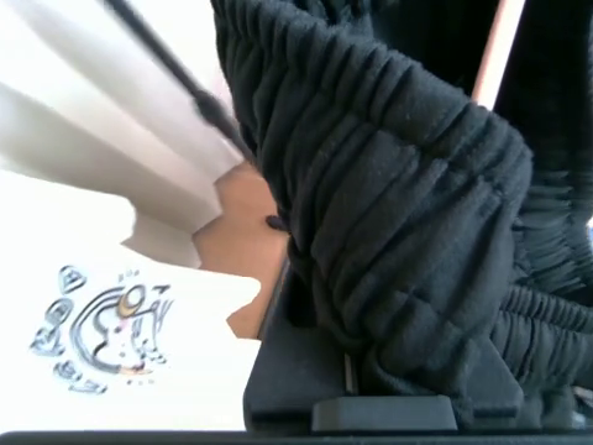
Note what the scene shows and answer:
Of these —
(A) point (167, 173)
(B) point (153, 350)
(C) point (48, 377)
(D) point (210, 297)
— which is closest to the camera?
(C) point (48, 377)

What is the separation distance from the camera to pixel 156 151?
1081 millimetres

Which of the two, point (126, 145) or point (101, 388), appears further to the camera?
point (126, 145)

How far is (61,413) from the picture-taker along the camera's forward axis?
40.3 centimetres

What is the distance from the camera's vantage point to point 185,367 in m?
0.607

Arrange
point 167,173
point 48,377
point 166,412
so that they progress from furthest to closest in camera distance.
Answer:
point 167,173, point 166,412, point 48,377

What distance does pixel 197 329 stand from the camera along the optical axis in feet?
2.600

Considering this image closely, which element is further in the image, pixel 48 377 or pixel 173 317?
pixel 173 317

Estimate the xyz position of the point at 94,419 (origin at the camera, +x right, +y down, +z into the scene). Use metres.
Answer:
(-0.204, 0.200, 0.426)

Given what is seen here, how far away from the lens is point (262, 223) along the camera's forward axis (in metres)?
1.377

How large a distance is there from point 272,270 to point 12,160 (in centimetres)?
74.8

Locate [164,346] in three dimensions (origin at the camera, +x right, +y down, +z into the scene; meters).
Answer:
(-0.209, 0.198, 0.666)

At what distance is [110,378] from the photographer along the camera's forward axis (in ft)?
1.599

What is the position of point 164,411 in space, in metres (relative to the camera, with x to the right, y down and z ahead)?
(-0.164, 0.237, 0.522)

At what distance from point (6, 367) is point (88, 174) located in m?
0.603

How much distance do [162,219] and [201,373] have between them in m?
0.682

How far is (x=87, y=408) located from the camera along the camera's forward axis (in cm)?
42.6

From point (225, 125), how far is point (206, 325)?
0.446 metres

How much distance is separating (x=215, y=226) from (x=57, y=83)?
0.735 metres

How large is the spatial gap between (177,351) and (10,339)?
0.294m

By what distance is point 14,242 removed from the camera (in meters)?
0.451

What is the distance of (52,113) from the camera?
29.26 inches
